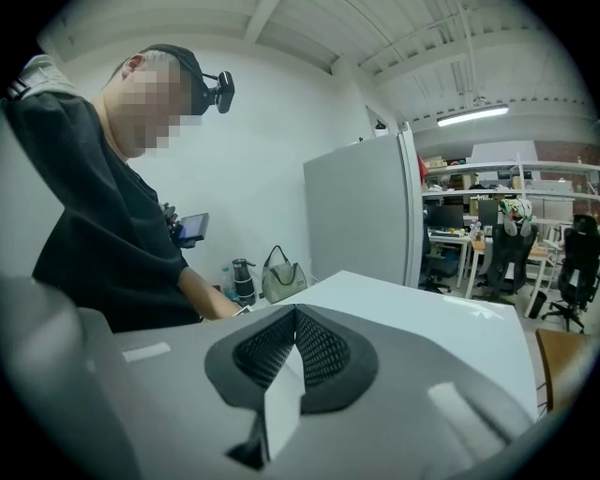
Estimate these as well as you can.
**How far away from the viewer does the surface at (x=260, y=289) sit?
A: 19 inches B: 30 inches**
B

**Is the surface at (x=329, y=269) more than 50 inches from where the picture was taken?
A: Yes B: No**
B

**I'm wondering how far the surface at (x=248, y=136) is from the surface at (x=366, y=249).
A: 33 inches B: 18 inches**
A

